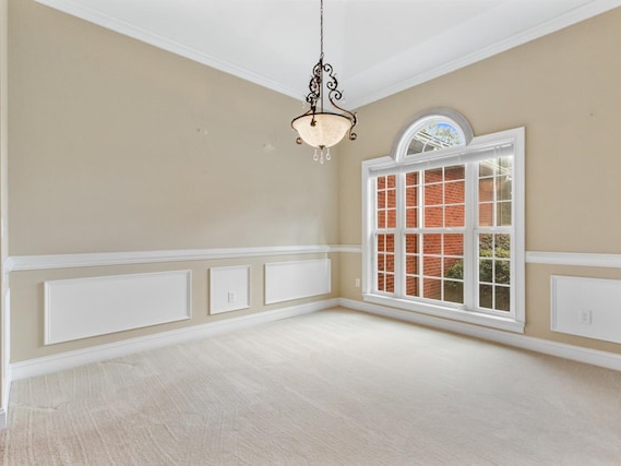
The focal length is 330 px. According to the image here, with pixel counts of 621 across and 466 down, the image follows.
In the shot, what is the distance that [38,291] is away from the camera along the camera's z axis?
2645mm

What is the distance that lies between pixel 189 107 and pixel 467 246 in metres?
3.26

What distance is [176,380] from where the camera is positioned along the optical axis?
2.53 m

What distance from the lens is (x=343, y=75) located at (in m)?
4.03

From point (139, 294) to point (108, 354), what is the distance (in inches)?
21.6

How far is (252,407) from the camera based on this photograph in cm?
213

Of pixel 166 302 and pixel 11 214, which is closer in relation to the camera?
pixel 11 214

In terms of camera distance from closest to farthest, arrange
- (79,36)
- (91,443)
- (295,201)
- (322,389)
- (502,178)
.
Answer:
(91,443) → (322,389) → (79,36) → (502,178) → (295,201)

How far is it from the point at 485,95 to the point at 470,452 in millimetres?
3158

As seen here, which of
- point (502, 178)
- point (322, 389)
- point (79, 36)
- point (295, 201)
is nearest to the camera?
point (322, 389)

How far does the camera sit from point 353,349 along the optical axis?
311 cm

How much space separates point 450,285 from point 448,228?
2.12ft

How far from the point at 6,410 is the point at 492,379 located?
320 cm

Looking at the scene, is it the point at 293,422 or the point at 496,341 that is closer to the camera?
the point at 293,422

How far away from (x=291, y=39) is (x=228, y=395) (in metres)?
3.37

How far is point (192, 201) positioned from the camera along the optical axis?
11.3 ft

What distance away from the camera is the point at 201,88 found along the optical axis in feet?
11.5

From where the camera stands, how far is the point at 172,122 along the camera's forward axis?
10.9 ft

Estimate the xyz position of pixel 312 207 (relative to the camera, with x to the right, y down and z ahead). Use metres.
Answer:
(0.03, -0.34, 4.57)

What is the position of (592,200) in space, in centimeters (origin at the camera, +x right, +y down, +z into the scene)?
(233, -27, 269)

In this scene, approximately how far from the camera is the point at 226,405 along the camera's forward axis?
2165 millimetres

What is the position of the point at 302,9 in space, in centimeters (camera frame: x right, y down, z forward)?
(-7, -215, 319)

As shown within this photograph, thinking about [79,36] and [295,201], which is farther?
[295,201]
